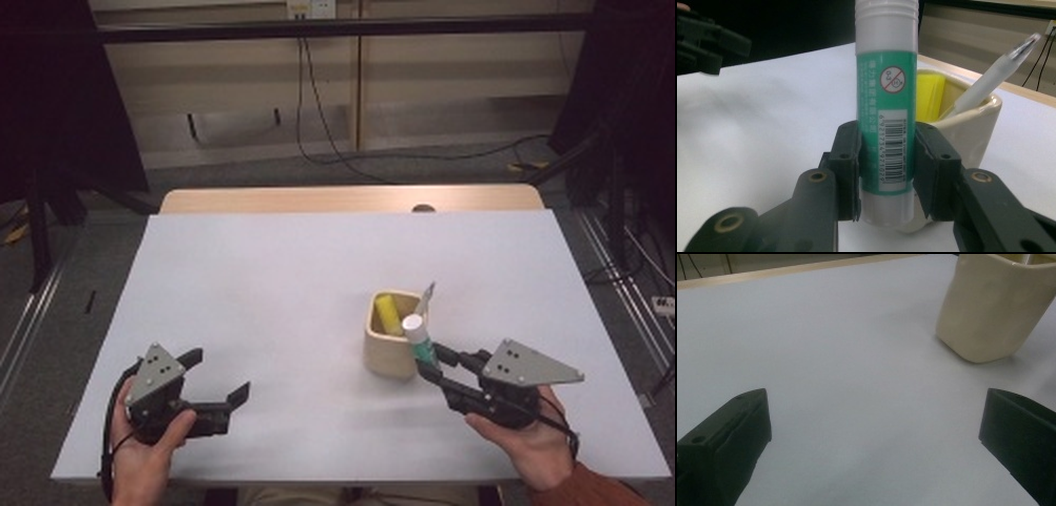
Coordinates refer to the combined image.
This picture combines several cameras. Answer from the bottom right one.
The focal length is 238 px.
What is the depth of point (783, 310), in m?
0.33
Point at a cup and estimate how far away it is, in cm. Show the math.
Location: (996, 304)
Opposite edges: (950, 286), (1040, 316)
Span in the image = sqrt((1040 - 950)**2 + (316 - 286)**2) = 95 px
Real span ~ 9.4 cm
Distance from the camera = focal length * real span / span in the image = 238 * 9.4 / 95 = 23.5 cm
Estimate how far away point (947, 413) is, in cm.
21.3
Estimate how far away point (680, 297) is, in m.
0.34
